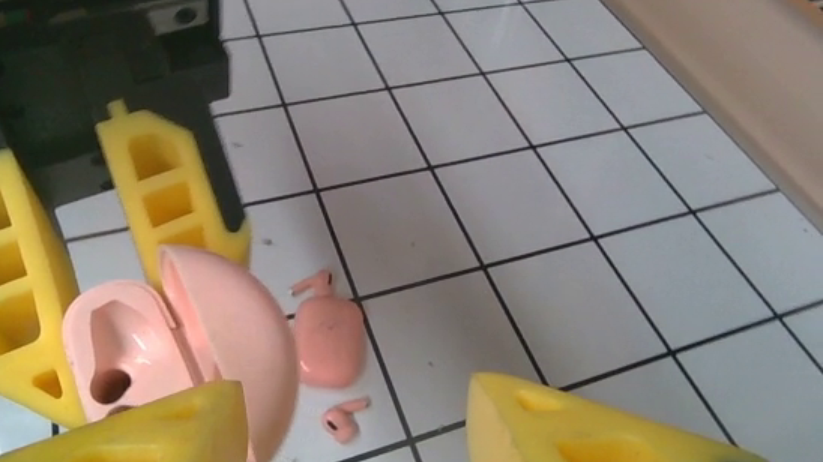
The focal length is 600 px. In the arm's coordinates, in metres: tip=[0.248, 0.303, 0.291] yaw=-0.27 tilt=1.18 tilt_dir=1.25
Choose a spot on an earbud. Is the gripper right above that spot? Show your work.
Earbud: pixel (340, 423)
Spot straight below the gripper: below the picture
Error right in the picture ≈ 0.029 m
Error up in the picture ≈ 0.093 m
Picture right, in the arm's axes = (cos(yaw), sin(yaw)) = (cos(-0.27), sin(-0.27)) = (0.964, -0.267)
Picture up, in the arm's axes = (-sin(yaw), cos(yaw)) = (0.267, 0.964)
Move = error right × picture right + error up × picture up = 0.029 × (0.964, -0.267) + 0.093 × (0.267, 0.964) = (0.053, 0.082) m
Goal = tip + move = (0.248, 0.303) + (0.053, 0.082) = (0.301, 0.385) m
Distance to move = √(0.053² + 0.082²) = 0.098 m
Lined up (within 0.02 m)? 0.098 ≥ 0.02, so no
